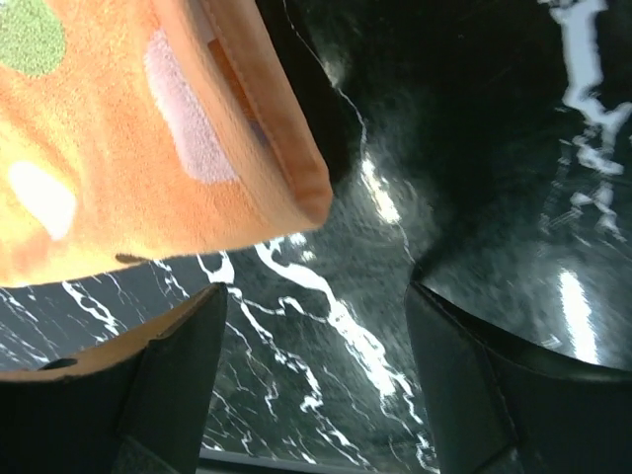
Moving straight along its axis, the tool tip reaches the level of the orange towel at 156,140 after 1.0 in.
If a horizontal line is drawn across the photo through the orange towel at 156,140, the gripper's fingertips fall below it.
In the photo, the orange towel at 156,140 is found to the left of the gripper.
